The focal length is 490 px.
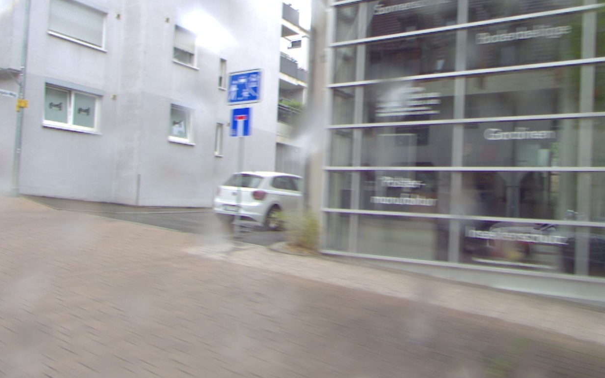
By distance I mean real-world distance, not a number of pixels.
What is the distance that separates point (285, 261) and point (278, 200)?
14.8ft

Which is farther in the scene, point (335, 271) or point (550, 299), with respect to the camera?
point (335, 271)

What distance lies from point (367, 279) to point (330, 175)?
225 centimetres

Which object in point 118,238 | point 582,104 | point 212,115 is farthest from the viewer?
point 212,115

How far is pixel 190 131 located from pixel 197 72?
7.05 ft

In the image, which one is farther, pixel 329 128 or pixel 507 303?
pixel 329 128

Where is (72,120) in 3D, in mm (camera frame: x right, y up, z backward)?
(-7358, 2118, -16295)

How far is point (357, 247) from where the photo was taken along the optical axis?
8.30 metres

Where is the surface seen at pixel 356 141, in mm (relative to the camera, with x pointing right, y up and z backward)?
(1069, 903, -9495)

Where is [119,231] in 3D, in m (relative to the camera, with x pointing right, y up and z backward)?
(-3.67, -0.82, -10.15)

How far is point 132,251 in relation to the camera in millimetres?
7955

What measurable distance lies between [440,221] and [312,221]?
7.71 ft

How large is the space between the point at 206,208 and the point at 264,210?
735cm

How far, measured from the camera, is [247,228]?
12.9 meters

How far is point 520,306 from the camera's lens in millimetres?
6008

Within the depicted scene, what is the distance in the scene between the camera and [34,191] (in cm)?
1523

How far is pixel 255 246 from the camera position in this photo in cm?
966

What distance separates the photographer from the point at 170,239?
949 cm

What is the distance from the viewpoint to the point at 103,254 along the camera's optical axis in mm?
7523

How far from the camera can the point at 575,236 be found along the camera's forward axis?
831 cm

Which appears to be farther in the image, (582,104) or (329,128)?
(329,128)

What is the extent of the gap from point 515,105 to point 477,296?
548 centimetres

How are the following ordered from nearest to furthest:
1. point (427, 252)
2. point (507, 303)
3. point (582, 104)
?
point (507, 303)
point (582, 104)
point (427, 252)
